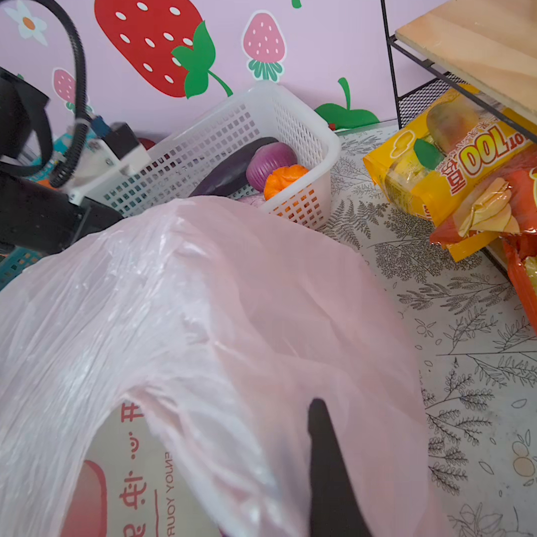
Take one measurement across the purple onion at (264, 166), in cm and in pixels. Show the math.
Actual size ≈ 7.2 cm
Edge pixels: (248, 180), (289, 146)
Apparent size = sqrt((289 - 248)^2 + (180 - 146)^2) = 53 px
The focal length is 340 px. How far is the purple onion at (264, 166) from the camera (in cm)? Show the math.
Distance = focal length * actual size / apparent size = 340 * 7.2 / 53 = 46.2 cm
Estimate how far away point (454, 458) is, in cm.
25.1
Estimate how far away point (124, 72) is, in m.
0.586
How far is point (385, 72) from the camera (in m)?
0.496
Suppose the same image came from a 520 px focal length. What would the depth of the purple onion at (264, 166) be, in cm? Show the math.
Distance = focal length * actual size / apparent size = 520 * 7.2 / 53 = 70.6 cm
